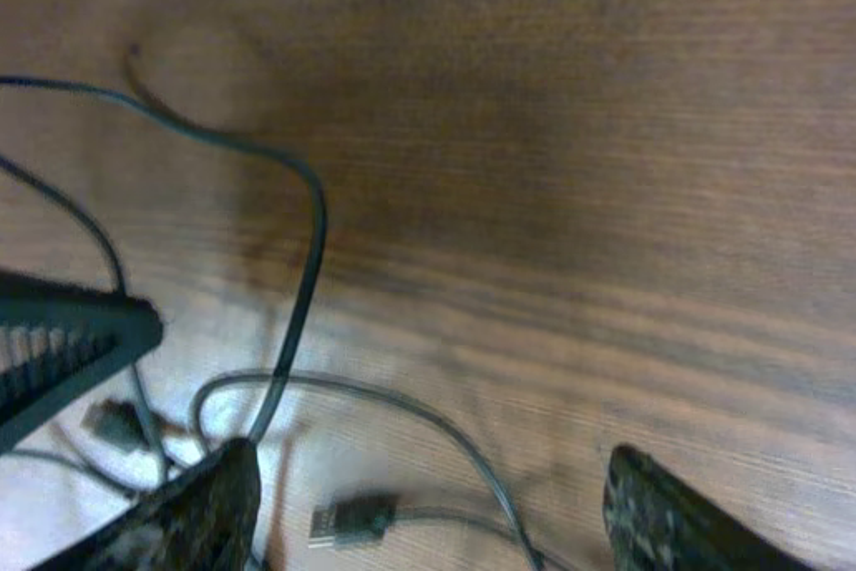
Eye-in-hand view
Q1. Need the left-right offset of the small plug seen at [350, 523] wrt the fingertips. Roughly is fine.
A1. 32 mm left

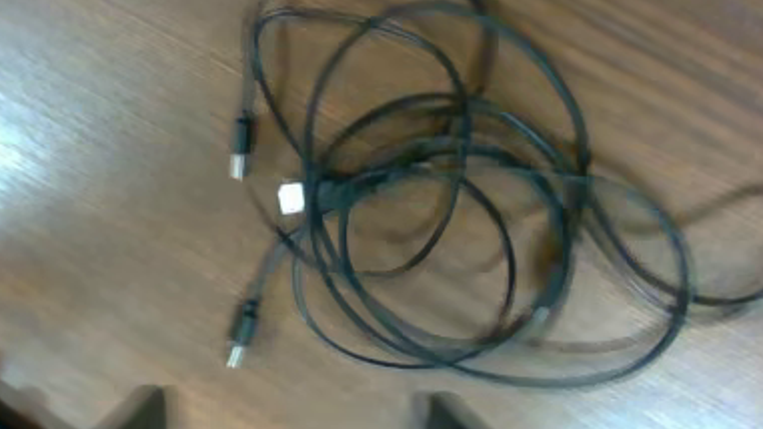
Q2. Need the left-right offset of the small plug seen at [247, 315] wrt the fingertips. Roughly is fine.
A2. 29 mm left

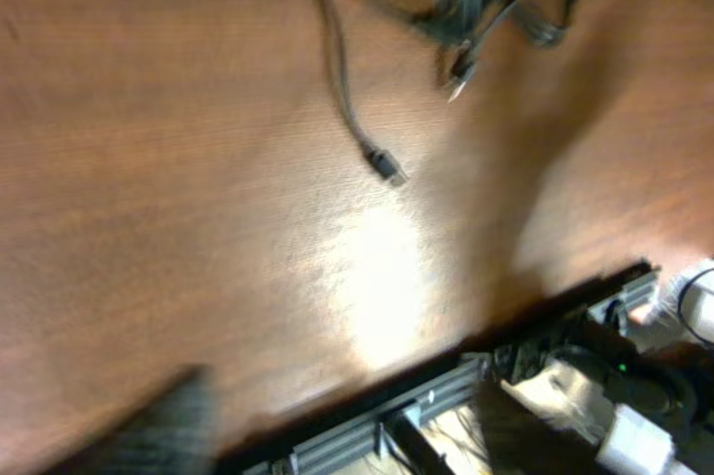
Q3. Need the left-right offset of the small plug seen at [382, 161] wrt the fingertips. Roughly is fine.
A3. 23 mm right

